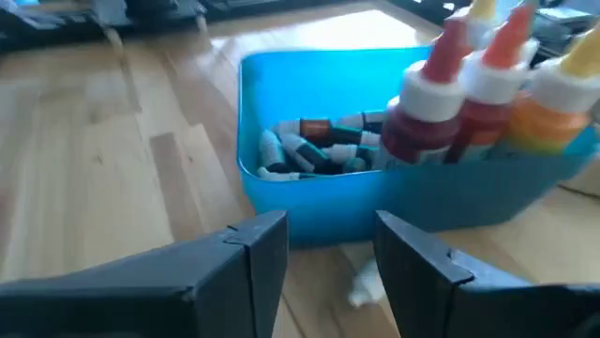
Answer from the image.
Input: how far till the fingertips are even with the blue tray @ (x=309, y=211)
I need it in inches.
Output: about 1.6 inches
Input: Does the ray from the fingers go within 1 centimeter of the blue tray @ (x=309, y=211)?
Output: no
